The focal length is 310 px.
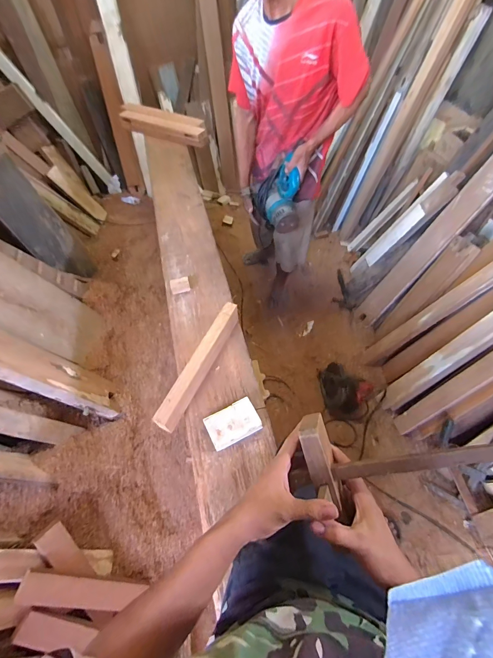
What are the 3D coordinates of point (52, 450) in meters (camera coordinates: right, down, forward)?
(-0.647, 0.404, 1.037)

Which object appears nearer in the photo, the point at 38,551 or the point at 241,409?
the point at 241,409

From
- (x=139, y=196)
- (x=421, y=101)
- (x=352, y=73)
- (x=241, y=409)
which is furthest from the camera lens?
(x=139, y=196)

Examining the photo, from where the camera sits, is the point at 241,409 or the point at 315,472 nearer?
the point at 315,472

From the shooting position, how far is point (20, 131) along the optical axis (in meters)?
2.026

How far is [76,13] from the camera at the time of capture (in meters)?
1.775

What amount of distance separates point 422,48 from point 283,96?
1.133 meters

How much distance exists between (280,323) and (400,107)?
1406 millimetres

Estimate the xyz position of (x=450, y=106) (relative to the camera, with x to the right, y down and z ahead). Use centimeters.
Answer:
(115.7, -126.1, 175.9)

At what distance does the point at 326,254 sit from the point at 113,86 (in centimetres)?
177.4

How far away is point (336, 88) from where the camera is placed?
1044mm

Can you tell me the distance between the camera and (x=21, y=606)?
31.62 inches

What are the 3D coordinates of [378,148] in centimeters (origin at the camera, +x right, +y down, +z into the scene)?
(82.4, -112.5, 193.8)

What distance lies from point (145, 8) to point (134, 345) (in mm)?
2095

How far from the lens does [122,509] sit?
1.064 meters

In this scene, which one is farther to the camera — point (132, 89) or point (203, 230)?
point (132, 89)

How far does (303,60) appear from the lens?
3.189ft

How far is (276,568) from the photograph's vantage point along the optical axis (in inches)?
18.55

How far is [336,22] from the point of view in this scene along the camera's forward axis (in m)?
0.888

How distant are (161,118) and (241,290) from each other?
95.9cm

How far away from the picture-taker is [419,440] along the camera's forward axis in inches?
51.04

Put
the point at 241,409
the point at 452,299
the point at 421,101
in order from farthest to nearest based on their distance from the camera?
the point at 421,101, the point at 452,299, the point at 241,409

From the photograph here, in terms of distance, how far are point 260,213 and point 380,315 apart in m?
0.843
